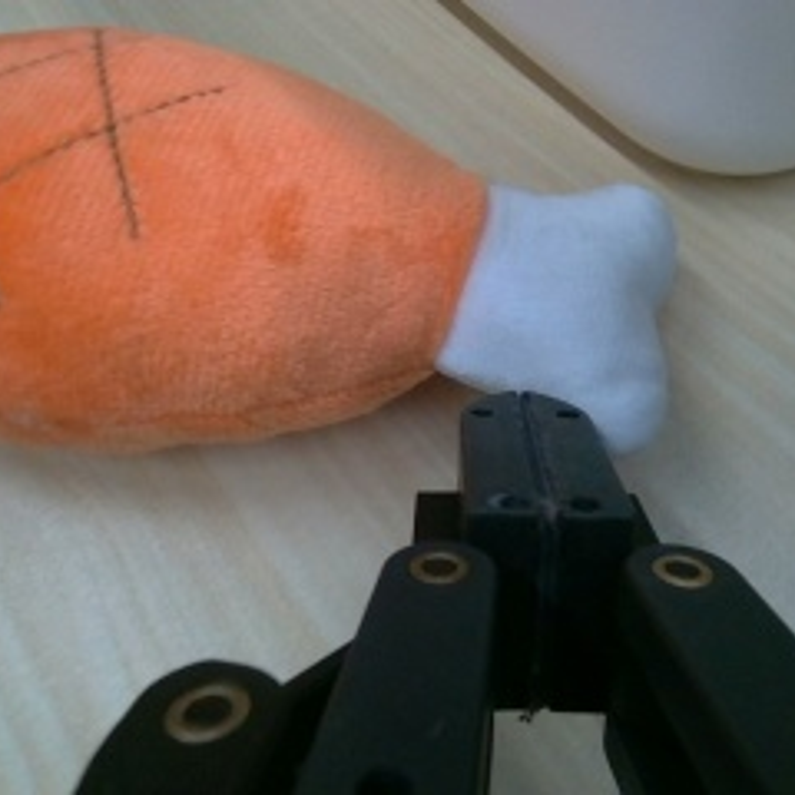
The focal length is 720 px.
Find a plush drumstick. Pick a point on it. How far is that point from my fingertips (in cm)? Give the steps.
Where the fingertips would meet: at (503, 439), depth ≈ 11.2 cm
Plush drumstick: at (104, 243), depth ≈ 9.9 cm
Forward = object depth - fingertip depth = 9.9 - 11.2 = -1.3 cm
Right of the fingertips ≈ -5.6 cm
Down from the fingertips ≈ -2.8 cm
Total distance = √(forward² + right² + down²) = √((-1.3)² + (-5.6)² + (-2.8)²) = 6.4 cm
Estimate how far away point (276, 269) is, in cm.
10.1
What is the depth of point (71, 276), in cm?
9.8
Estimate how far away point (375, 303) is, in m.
0.108
